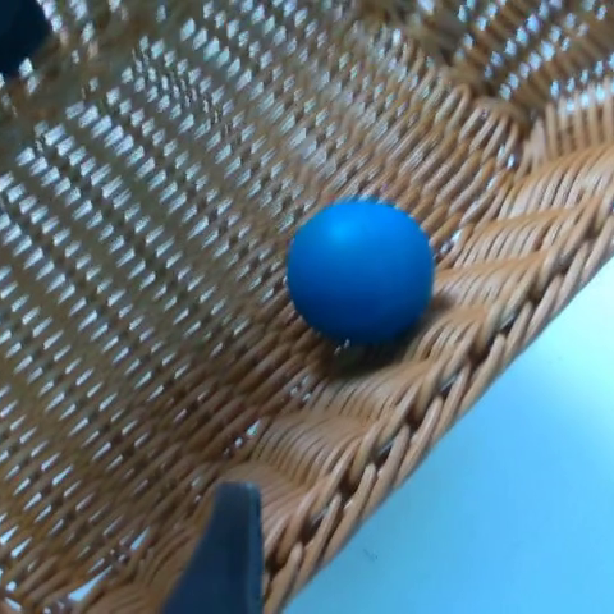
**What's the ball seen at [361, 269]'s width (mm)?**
46

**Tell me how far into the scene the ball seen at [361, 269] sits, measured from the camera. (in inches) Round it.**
9

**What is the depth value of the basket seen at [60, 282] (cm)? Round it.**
27

